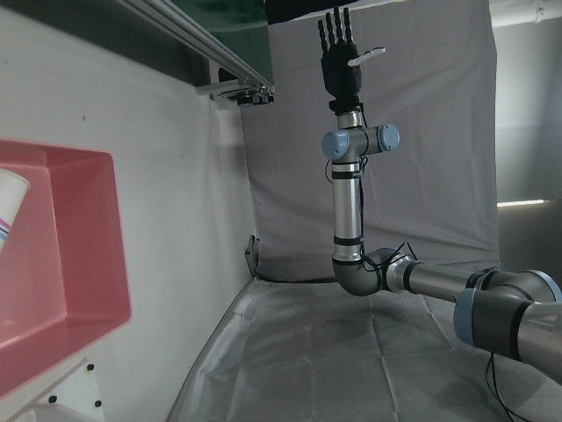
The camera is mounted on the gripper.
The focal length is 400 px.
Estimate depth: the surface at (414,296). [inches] approximately 54.2 inches
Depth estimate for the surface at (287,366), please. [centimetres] approximately 104.1 centimetres
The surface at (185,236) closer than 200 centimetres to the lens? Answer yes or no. yes
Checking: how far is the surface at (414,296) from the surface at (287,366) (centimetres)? approximately 56.0 centimetres
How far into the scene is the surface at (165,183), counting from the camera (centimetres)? approximately 93.7 centimetres
